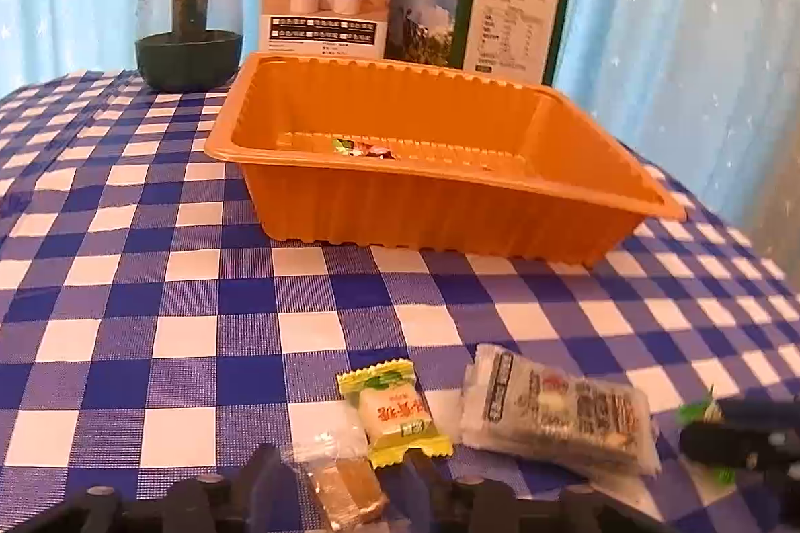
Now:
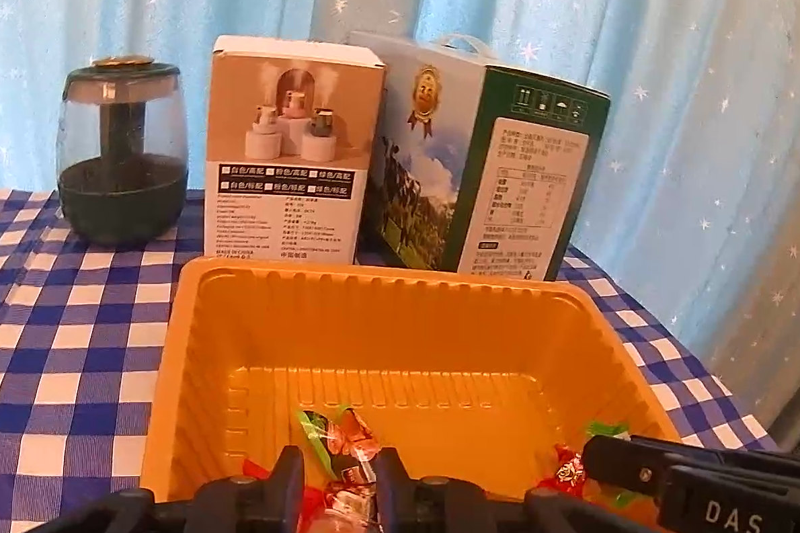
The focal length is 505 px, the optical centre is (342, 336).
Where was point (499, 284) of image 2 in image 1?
[487, 77]
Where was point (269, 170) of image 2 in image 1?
[310, 21]
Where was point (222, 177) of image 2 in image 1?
[273, 27]
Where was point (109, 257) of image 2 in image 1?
[178, 95]
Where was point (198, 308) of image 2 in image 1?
[258, 71]
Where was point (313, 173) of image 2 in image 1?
[344, 24]
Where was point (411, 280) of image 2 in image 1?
[416, 69]
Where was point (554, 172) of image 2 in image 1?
[532, 15]
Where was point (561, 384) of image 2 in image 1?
[545, 157]
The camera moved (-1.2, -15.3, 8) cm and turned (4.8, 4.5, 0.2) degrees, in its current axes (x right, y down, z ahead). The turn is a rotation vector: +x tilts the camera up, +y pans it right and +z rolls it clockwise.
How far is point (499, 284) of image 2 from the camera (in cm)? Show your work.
Same point in image 1: (487, 77)
Lens distortion: too large to triangulate
Estimated depth ≈ 32.1 cm
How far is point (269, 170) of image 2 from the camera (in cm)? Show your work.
Same point in image 1: (310, 21)
Lens distortion: too large to triangulate
Estimated depth ≈ 38.6 cm
